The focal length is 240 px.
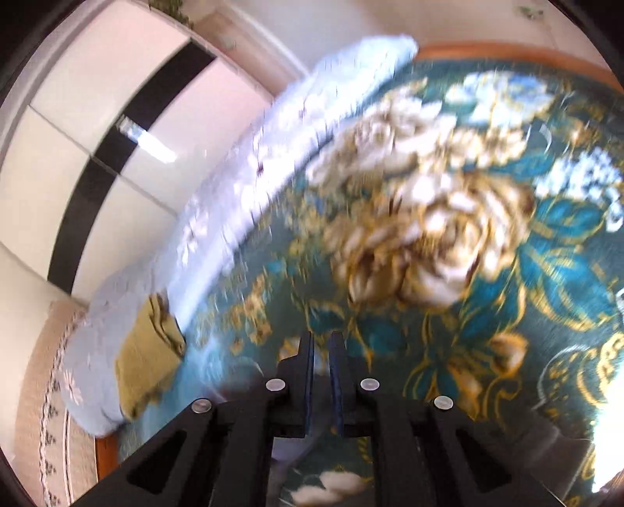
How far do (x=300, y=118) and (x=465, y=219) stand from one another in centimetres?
47.3

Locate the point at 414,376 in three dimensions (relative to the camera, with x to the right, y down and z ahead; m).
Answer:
(0.078, 0.082, 0.167)

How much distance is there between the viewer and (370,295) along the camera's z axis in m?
0.232

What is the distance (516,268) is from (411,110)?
33.9 cm

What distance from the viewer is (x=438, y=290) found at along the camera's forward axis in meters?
0.186

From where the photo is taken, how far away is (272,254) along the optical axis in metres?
0.387

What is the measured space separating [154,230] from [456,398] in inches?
71.24

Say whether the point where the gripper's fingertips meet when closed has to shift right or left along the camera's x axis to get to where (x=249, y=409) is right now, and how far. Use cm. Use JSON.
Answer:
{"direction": "left", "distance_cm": 2.2}

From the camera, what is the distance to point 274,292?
0.338m

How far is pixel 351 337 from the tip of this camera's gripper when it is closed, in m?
0.103

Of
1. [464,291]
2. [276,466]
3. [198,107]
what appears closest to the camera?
[464,291]

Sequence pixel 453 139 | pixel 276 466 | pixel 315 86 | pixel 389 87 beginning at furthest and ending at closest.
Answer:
pixel 315 86 → pixel 389 87 → pixel 453 139 → pixel 276 466

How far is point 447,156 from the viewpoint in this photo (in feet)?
0.787

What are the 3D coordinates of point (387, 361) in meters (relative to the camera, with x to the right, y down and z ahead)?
(0.061, 0.075, 0.189)

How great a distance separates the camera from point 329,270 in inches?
11.22

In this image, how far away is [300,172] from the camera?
464 mm

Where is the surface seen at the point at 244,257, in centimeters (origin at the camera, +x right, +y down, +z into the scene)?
(-14.0, -3.2, 45.0)

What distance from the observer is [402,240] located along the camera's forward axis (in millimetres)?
235

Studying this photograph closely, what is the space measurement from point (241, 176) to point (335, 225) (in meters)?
0.323

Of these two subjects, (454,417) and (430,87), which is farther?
(430,87)

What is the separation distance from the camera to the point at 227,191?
1.708 ft

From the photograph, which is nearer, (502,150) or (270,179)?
(502,150)

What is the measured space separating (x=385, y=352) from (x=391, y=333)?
0.018 meters

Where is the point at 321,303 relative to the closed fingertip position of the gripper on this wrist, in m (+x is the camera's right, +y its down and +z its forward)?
(0.004, -0.003, 0.141)

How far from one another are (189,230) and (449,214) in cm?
68.6

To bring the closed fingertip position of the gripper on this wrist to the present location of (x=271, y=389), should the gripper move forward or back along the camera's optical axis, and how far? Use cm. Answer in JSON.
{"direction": "back", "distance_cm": 5.5}

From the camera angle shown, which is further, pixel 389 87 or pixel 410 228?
pixel 389 87
